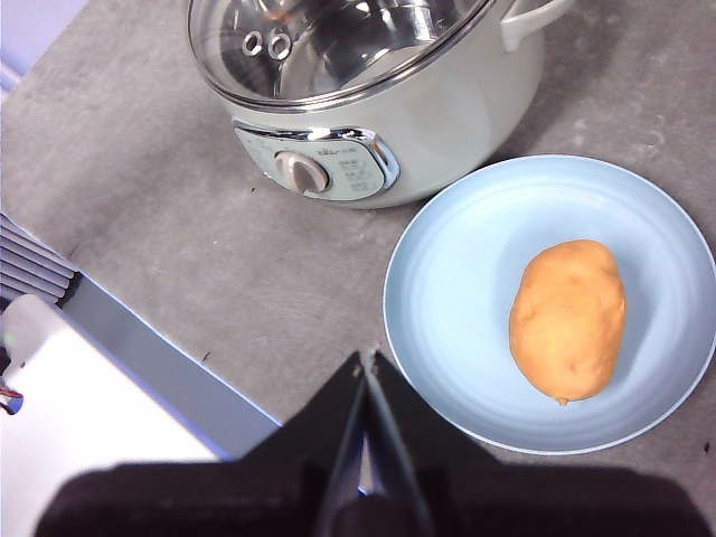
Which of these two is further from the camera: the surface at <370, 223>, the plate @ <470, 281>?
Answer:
The surface at <370, 223>.
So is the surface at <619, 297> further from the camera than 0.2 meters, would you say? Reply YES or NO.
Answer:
YES.
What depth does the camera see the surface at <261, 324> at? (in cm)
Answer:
41.0 centimeters.
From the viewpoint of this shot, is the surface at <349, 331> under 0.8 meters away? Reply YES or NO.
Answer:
YES.
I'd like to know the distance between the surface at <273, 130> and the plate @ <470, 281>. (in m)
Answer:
0.170 meters.
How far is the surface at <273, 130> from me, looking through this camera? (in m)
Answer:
0.322 meters.
